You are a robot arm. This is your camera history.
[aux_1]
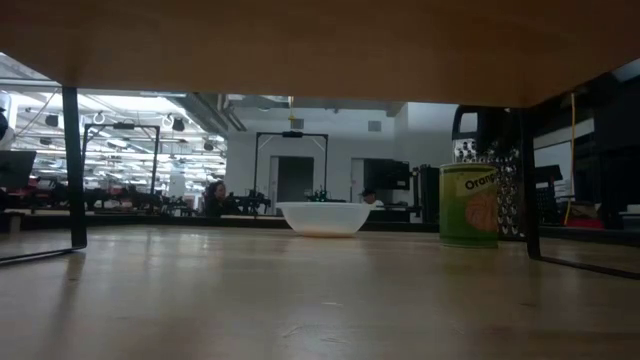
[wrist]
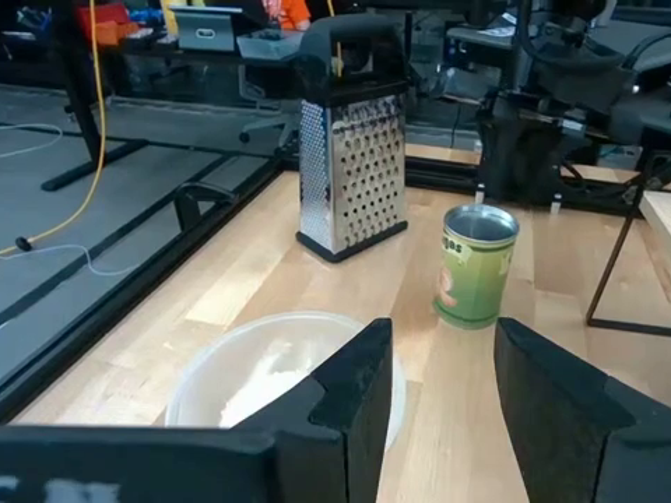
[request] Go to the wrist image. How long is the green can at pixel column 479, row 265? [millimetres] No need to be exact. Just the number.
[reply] 118
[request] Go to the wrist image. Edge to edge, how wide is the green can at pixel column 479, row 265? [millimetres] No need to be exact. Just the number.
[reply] 58
